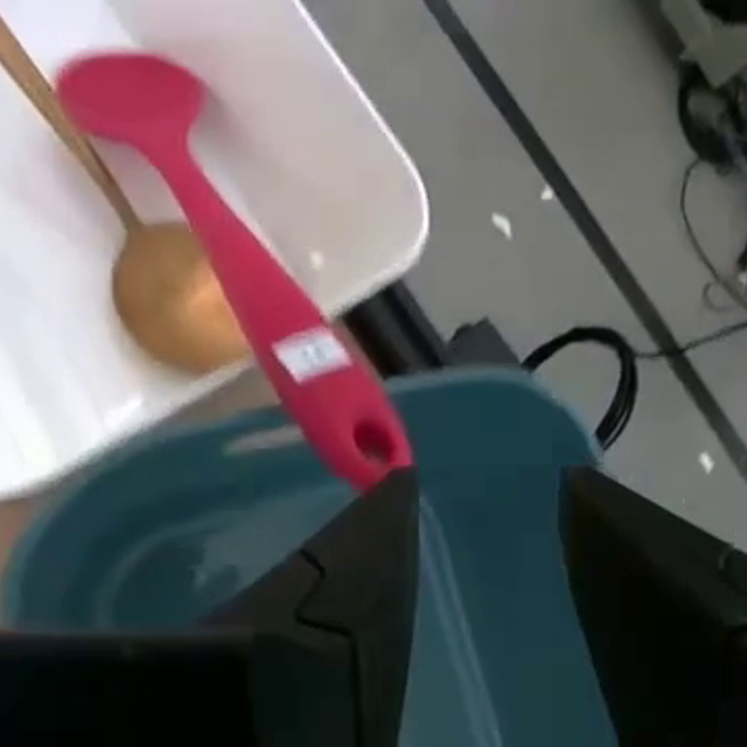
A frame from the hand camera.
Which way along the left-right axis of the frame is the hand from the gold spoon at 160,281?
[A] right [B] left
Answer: A
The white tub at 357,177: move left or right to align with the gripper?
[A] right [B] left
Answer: A
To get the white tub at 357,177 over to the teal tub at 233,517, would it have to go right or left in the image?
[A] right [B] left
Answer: B
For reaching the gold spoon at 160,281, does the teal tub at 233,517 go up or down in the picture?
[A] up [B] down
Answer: A
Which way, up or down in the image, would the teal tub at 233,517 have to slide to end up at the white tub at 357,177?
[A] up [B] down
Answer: A
